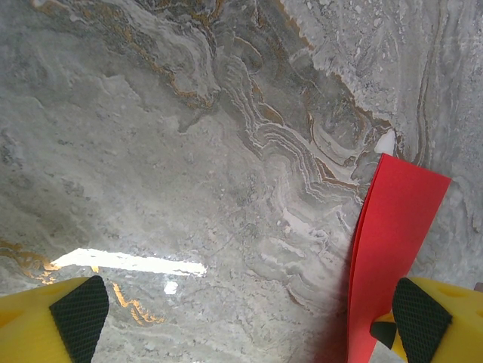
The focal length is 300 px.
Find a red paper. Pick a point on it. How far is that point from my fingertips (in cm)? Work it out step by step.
Where the fingertips would meet: at (249, 293), depth ≈ 9.3 cm
Red paper: at (406, 193), depth ≈ 21.6 cm
Ahead = object depth - fingertip depth = 21.6 - 9.3 = 12.3 cm
Right of the fingertips ≈ 11.7 cm
Down from the fingertips ≈ -2.7 cm
Distance = sqrt(ahead^2 + right^2 + down^2) = sqrt(12.3^2 + 11.7^2 + (-2.7)^2) = 17.2 cm
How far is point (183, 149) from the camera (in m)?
0.118
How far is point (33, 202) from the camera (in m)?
0.096
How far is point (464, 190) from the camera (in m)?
0.269
